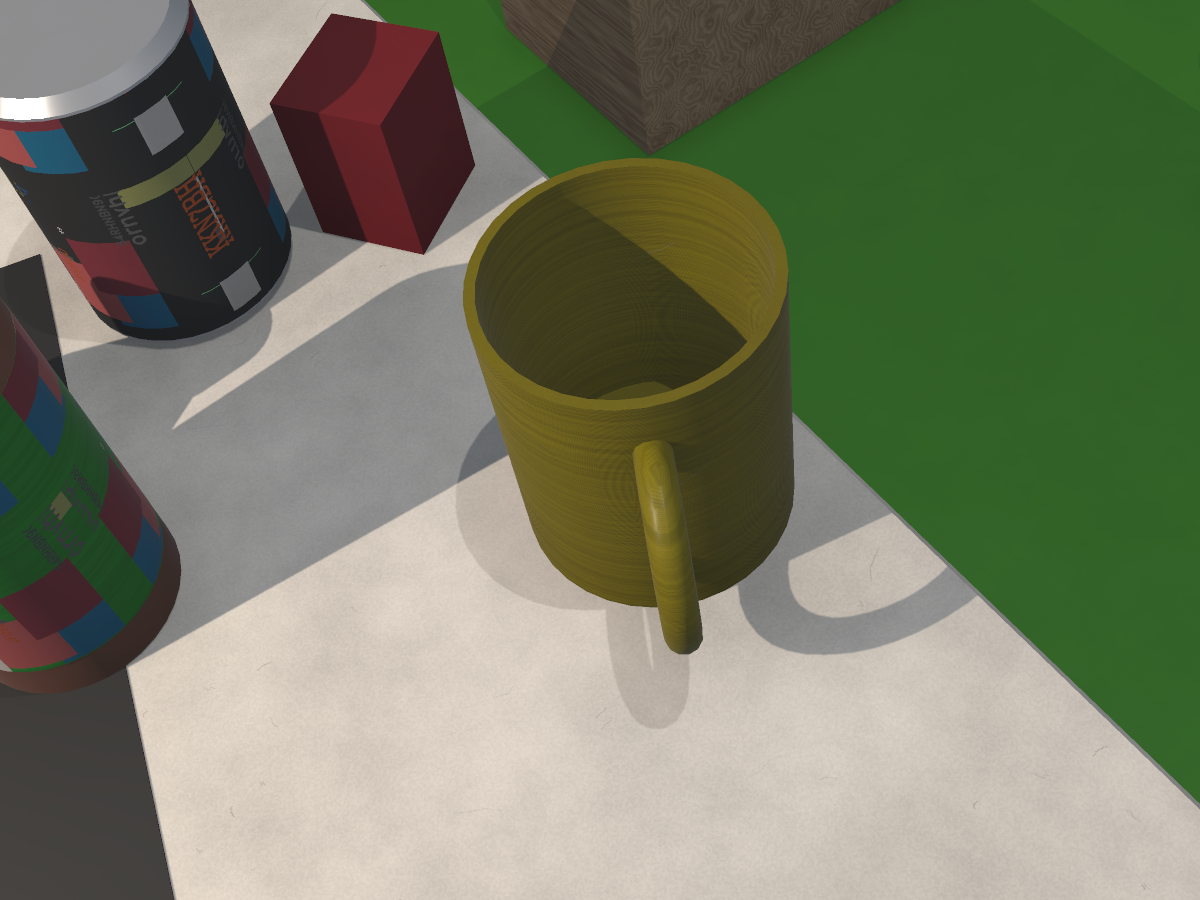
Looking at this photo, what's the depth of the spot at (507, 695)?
Looks like 0.410 m.
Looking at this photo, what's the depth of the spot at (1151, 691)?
Looks like 1.204 m.
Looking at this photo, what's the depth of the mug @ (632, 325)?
Looks like 0.436 m.
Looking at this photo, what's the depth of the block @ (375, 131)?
Looks like 0.460 m.
